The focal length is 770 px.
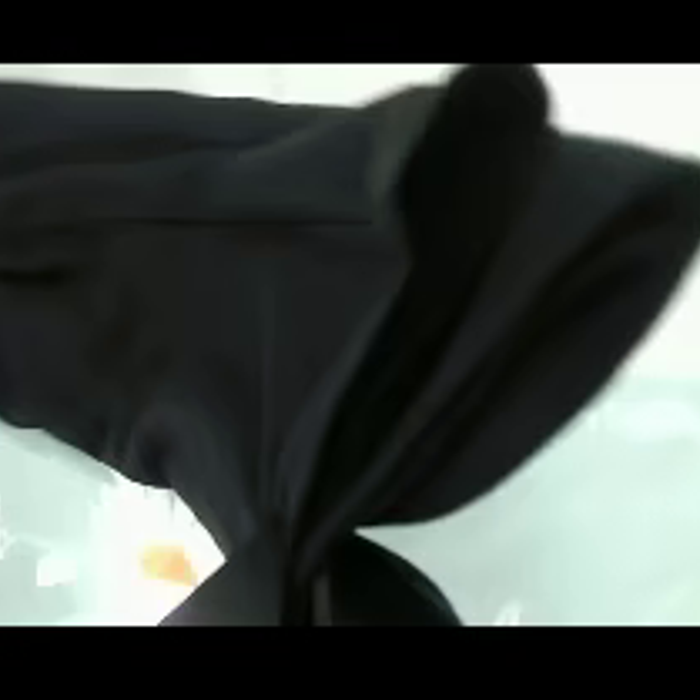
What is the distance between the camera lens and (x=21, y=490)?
449 mm

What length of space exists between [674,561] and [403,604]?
0.615 ft

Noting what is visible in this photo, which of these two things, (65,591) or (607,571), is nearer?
(607,571)

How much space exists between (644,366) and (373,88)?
146mm

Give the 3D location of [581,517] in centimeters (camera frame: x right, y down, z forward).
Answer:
(8.9, 6.5, 30.1)

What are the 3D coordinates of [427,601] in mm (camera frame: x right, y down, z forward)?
(14, 46, 141)

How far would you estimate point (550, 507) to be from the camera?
306mm

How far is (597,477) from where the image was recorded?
0.972ft

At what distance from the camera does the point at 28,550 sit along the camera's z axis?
45.5 centimetres

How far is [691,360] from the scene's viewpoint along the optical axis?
0.276 metres

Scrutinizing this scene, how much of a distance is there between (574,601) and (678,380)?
9.6 centimetres

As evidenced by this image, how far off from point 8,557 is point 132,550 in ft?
0.319

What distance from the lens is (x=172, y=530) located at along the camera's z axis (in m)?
0.406

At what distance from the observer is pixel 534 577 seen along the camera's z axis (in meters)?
0.313

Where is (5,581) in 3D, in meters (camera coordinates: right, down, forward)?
(-0.215, 0.144, 0.460)

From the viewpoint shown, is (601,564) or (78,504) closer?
(601,564)

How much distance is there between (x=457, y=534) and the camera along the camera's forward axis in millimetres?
326

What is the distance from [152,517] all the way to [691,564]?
265mm

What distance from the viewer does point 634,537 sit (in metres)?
0.292

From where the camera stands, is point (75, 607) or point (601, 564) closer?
point (601, 564)
